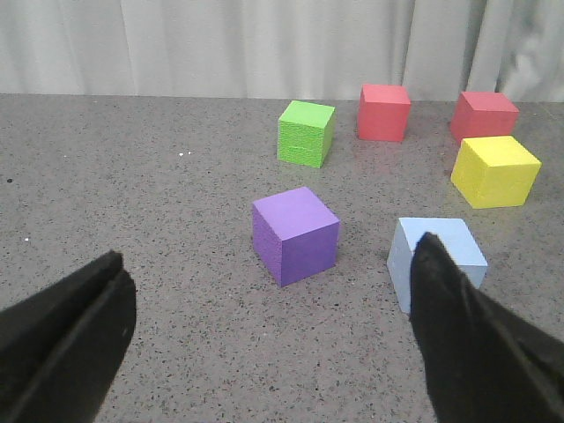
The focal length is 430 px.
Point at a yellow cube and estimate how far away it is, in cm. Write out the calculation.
Position in the image: (496, 171)
Endpoints: (494, 136), (498, 206)
Span in the image = √((498 - 494)² + (206 - 136)²) = 70 px
Real span ≈ 8.3 cm
Depth = focal length × real span / span in the image = 430 × 8.3 / 70 = 51.0 cm
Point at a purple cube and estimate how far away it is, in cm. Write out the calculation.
Position in the image: (294, 226)
Endpoints: (280, 193), (312, 274)
Span in the image = √((312 - 280)² + (274 - 193)²) = 87 px
Real span ≈ 8.3 cm
Depth = focal length × real span / span in the image = 430 × 8.3 / 87 = 41.0 cm
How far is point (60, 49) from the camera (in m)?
0.689
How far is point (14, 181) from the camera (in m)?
0.527
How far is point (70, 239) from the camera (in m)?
0.448
